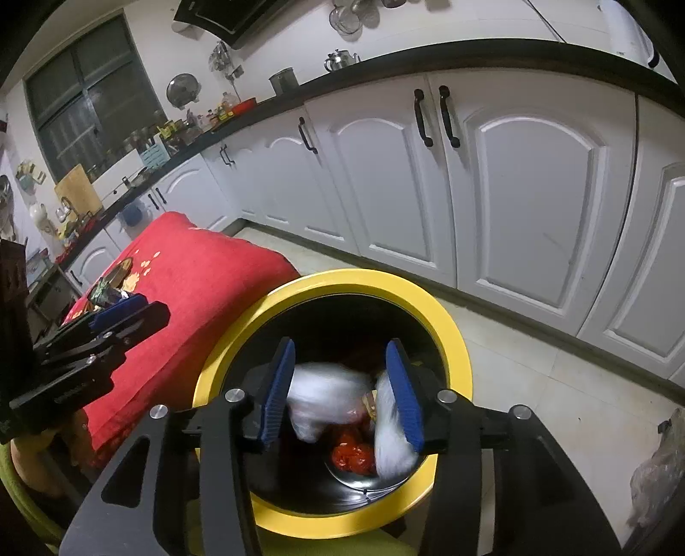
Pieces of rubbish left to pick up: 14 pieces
The point at (301, 170) vs the red-covered table at pixel (206, 274): is the first one farther from the camera? yes
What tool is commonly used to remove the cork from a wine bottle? A corkscrew
I'm trying to figure out if the point at (208, 361) or the yellow-rimmed black bin at pixel (454, 338) is closer to the camera. Which? yellow-rimmed black bin at pixel (454, 338)
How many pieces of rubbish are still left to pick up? There are 14 pieces of rubbish left to pick up.
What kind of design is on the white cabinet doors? Raised panels with arched tops
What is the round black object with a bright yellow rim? A trash bin
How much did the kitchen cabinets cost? The photo can't show what the cabinets cost.
Checking: how far is the point at (208, 238) from my camera right now? I need it in cm. 38.5
